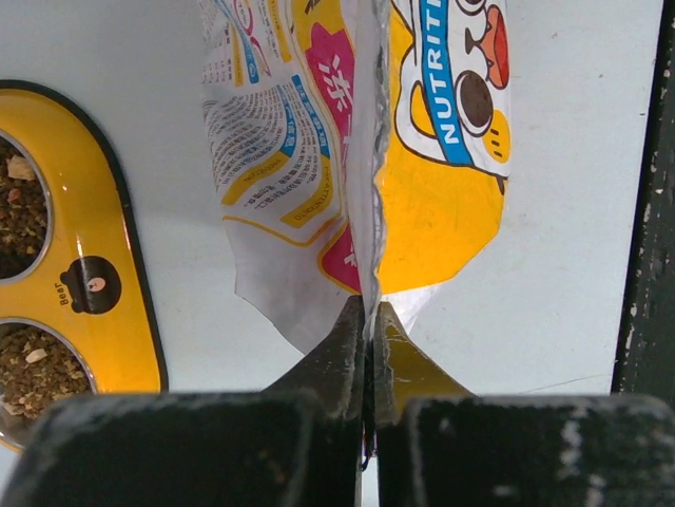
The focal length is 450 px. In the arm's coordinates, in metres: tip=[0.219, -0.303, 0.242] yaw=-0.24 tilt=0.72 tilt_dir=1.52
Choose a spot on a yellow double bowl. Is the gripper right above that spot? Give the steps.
Yellow double bowl: pixel (47, 296)
Spot straight below the gripper: (421, 225)
Offset right in the image ≈ -0.319 m
Offset up in the image ≈ -0.061 m
Image right, in the arm's axes = (cos(yaw), sin(yaw)) = (cos(-0.24), sin(-0.24)) = (0.971, -0.238)
Image up, in the arm's axes = (-sin(yaw), cos(yaw)) = (0.238, 0.971)
Move = offset right × image right + offset up × image up = -0.319 × (0.971, -0.238) + (-0.061) × (0.238, 0.971) = (-0.324, 0.017) m
New position = tip + move = (0.219, -0.303) + (-0.324, 0.017) = (-0.105, -0.286) m
Length of the move = √((-0.324)² + 0.017²) = 0.324 m
Lined up (within 0.02 m)? 0.324 ≥ 0.02, so no
